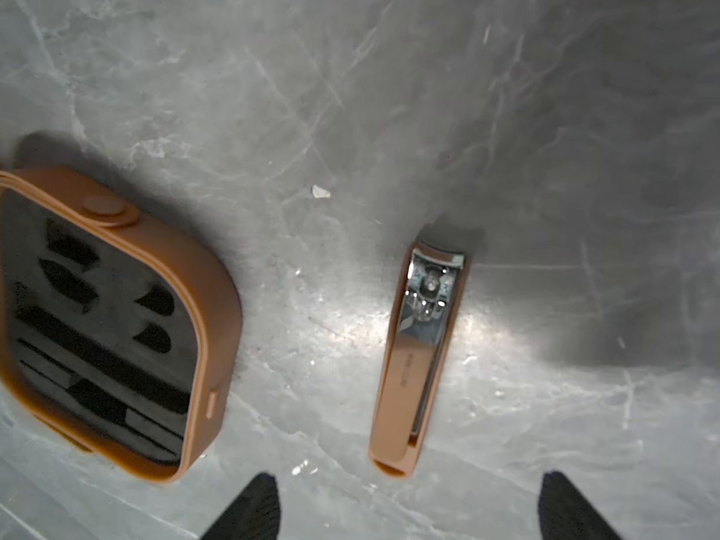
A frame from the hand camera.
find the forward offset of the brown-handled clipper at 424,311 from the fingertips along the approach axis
4.7 cm.

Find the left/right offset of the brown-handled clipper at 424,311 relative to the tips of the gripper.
1.0 cm to the right.

